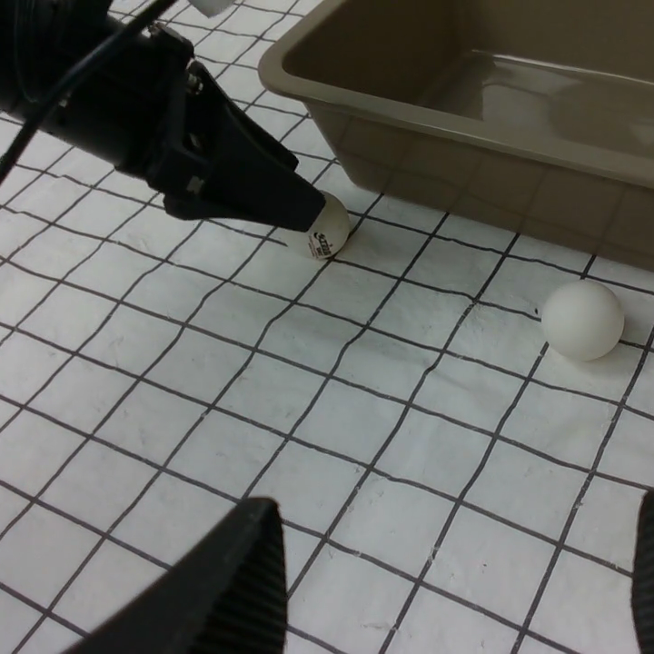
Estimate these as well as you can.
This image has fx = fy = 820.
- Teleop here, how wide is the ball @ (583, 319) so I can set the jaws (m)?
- ~0.040 meters
